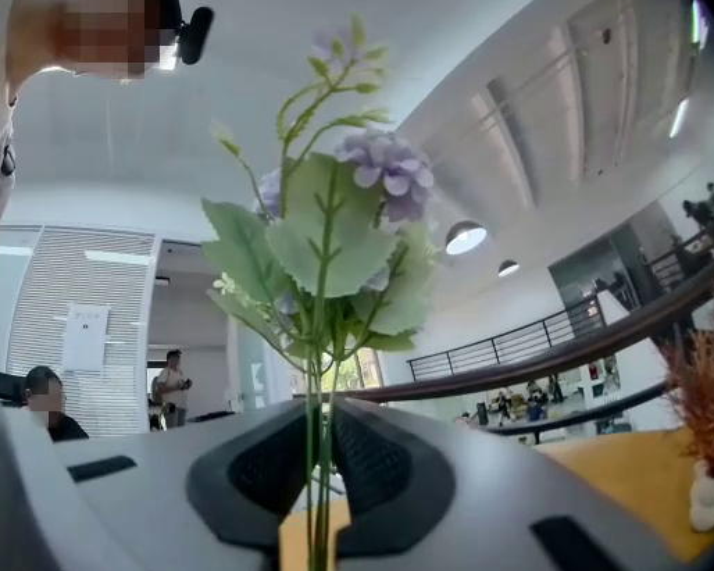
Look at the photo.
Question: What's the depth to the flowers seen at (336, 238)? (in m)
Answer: Along the camera's viewing axis, the flowers seen at (336, 238) is 0.09 m out.

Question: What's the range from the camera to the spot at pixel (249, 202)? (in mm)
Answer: The distance from the camera to the spot at pixel (249, 202) is 2066 mm.

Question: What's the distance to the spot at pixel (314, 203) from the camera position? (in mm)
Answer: The distance between the lens and the spot at pixel (314, 203) is 92 mm.

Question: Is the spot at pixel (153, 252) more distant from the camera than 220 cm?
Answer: no

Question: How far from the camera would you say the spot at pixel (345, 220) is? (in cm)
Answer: The depth of the spot at pixel (345, 220) is 9 cm.

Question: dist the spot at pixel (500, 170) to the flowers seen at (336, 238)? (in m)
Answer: distance from the spot at pixel (500, 170) to the flowers seen at (336, 238) is roughly 4.35 m

